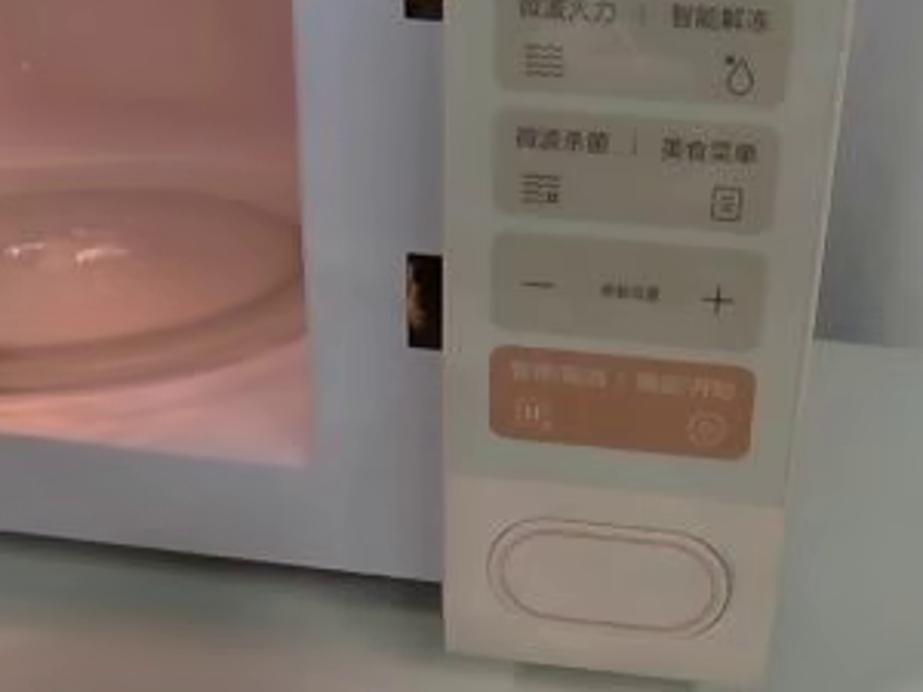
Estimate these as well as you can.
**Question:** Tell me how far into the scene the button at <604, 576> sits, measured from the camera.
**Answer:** It's roughly 28.9 cm from the lens.

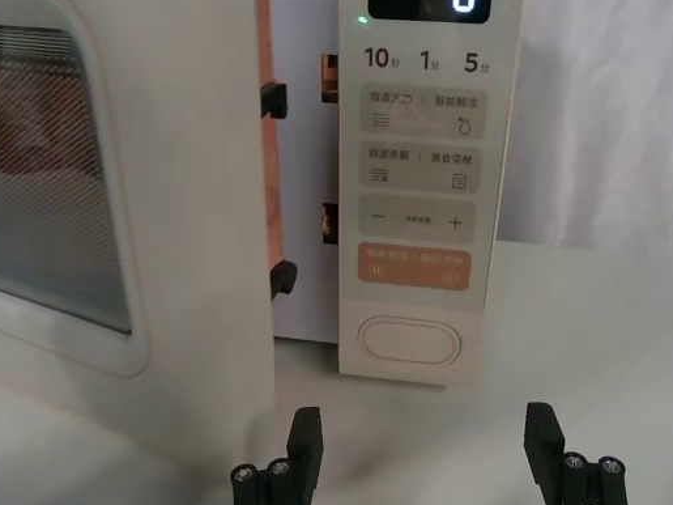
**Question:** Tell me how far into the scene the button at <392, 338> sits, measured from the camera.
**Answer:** It's roughly 28.9 cm from the lens.

